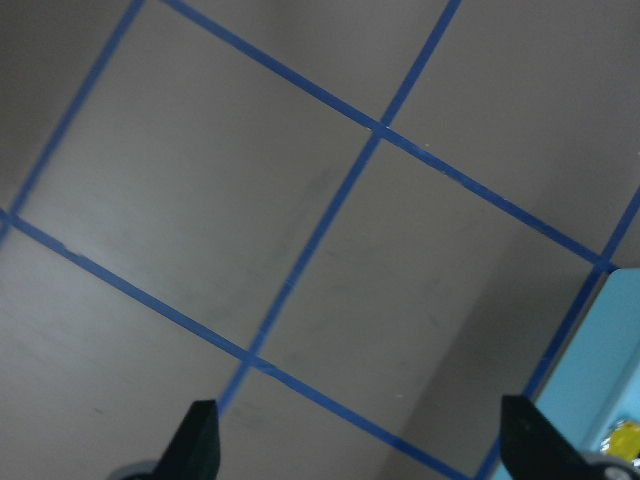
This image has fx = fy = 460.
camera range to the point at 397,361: 43.4 cm
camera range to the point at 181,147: 42.9 cm
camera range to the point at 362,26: 42.9 cm
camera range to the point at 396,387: 43.4 cm
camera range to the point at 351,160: 43.1 cm
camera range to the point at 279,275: 43.2 cm
